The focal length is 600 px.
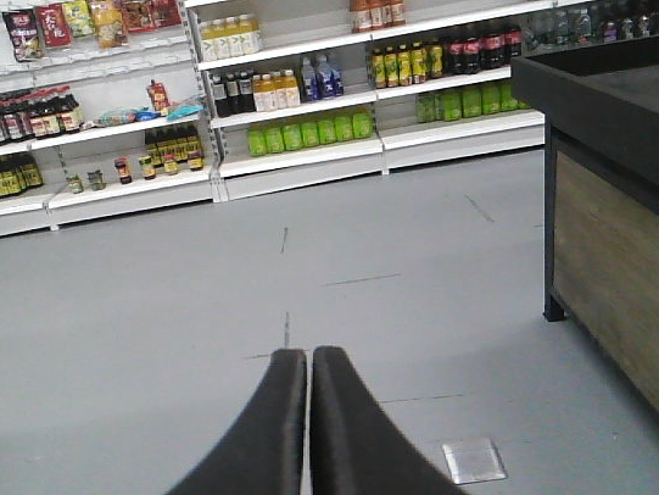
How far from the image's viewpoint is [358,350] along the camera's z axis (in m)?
1.790

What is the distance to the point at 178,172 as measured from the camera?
10.979 ft

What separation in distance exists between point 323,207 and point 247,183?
1.783 ft

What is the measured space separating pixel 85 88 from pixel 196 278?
1.666m

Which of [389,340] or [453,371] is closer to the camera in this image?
[453,371]

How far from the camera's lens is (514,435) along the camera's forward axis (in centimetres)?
139.7

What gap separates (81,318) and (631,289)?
1.836 m

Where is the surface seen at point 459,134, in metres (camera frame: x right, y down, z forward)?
(0.683, -0.594, 3.206)

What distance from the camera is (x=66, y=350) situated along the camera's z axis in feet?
6.707

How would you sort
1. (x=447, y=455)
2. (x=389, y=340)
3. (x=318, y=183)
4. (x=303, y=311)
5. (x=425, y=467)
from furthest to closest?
(x=318, y=183), (x=303, y=311), (x=389, y=340), (x=447, y=455), (x=425, y=467)

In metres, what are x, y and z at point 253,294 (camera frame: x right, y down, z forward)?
(-0.281, 0.174, 2.219)

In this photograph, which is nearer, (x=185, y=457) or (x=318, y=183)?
(x=185, y=457)

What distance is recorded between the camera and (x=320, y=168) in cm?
324.3

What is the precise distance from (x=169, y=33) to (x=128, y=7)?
244mm

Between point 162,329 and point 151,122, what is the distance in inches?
58.13

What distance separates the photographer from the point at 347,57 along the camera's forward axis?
11.183ft

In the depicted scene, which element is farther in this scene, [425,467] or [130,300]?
[130,300]

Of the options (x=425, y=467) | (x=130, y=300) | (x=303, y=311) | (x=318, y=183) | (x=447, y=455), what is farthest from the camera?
(x=318, y=183)

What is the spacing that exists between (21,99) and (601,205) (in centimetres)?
297.6

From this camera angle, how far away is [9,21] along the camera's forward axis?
312.8 cm

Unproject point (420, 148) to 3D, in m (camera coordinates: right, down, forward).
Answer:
(0.484, -0.529, 3.227)

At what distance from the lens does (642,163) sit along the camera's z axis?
1.027 m

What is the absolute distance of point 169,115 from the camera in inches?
123.62
